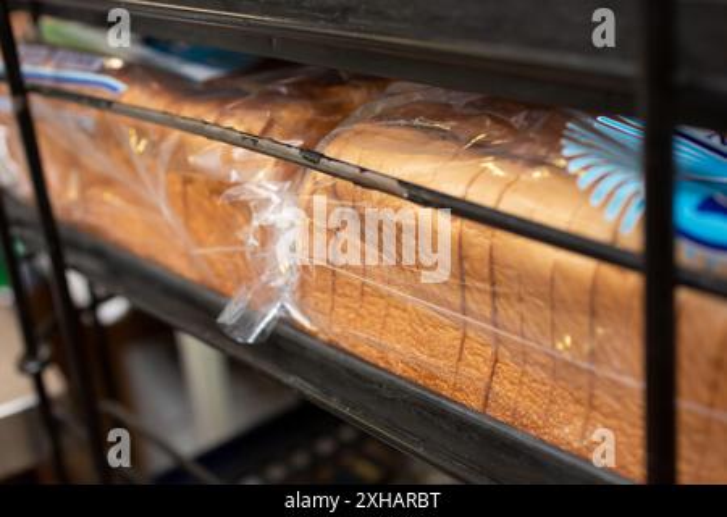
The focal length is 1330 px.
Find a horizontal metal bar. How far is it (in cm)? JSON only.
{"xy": [328, 372], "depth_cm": 69.5}
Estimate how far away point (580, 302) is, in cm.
57.2
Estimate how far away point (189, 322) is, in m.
0.77
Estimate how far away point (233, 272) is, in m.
0.75
